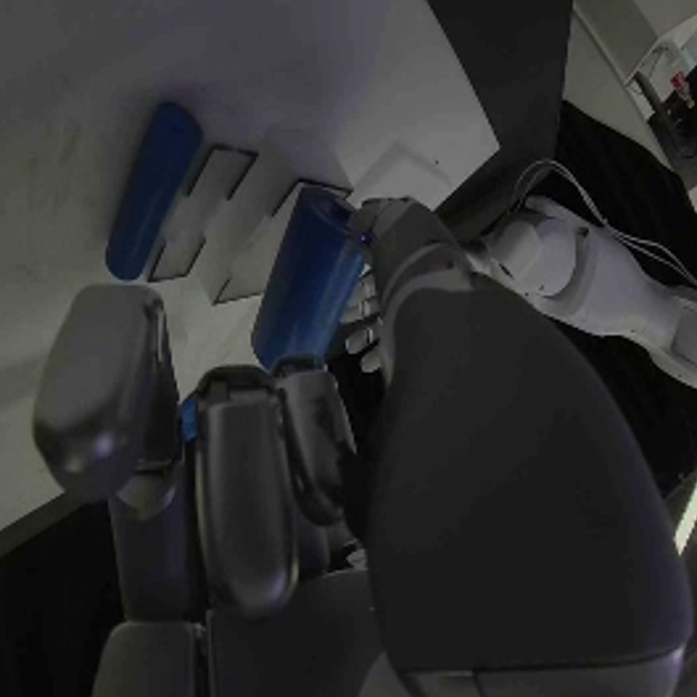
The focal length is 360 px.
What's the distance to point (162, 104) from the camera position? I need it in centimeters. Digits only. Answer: 8
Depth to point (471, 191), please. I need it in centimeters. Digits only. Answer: 36
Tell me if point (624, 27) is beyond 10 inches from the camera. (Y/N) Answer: Y.
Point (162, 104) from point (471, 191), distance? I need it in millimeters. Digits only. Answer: 347
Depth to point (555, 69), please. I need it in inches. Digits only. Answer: 8
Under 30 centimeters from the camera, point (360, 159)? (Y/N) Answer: Y.
